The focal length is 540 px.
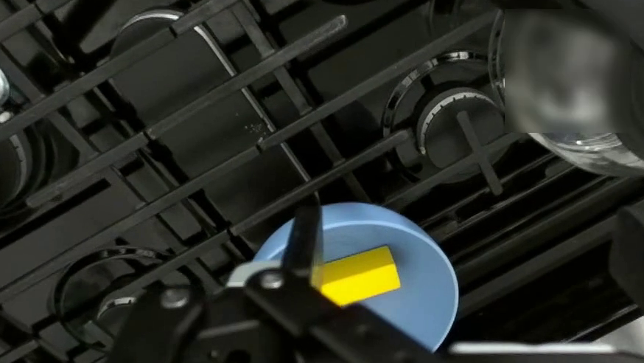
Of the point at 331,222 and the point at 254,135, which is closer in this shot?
the point at 331,222

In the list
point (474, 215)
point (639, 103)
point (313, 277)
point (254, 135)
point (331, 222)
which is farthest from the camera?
point (474, 215)

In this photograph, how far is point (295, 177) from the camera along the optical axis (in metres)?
0.470

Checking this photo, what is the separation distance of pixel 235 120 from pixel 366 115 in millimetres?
110

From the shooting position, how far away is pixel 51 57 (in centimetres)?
41.0

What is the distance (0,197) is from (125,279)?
0.117 m

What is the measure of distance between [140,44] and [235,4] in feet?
0.222

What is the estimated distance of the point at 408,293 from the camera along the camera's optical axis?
45.7 centimetres

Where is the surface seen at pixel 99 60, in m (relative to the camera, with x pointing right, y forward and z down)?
(-0.165, 0.417, -0.090)

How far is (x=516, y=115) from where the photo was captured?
1.141ft

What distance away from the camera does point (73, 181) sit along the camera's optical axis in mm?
407

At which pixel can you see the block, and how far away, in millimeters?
[365, 276], 441 millimeters

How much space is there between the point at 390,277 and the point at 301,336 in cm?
35.5

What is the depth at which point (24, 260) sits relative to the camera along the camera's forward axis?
0.491 m

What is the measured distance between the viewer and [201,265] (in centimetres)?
47.0

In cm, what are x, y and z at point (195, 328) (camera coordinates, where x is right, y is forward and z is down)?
(-2.4, 10.6, 2.8)

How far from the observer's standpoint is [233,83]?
382mm

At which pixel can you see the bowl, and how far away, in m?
(435, 268), 0.420 m

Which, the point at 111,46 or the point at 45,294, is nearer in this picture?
the point at 111,46
